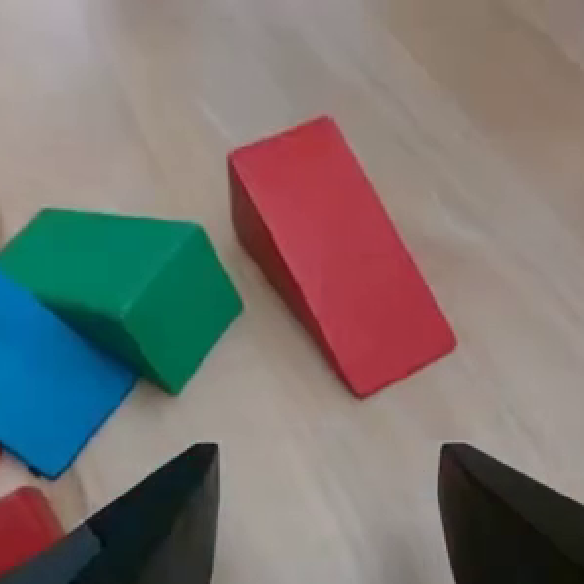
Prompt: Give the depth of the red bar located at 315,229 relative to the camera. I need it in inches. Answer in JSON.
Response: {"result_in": 5.9}

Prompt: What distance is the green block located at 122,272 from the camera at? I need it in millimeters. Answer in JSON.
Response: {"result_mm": 138}

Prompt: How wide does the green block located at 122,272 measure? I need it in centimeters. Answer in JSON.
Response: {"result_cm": 3.1}

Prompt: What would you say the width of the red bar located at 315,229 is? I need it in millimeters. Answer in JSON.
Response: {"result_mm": 31}

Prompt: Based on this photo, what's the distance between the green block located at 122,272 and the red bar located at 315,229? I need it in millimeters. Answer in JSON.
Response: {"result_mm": 45}

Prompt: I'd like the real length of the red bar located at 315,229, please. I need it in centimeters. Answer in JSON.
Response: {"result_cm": 6.4}

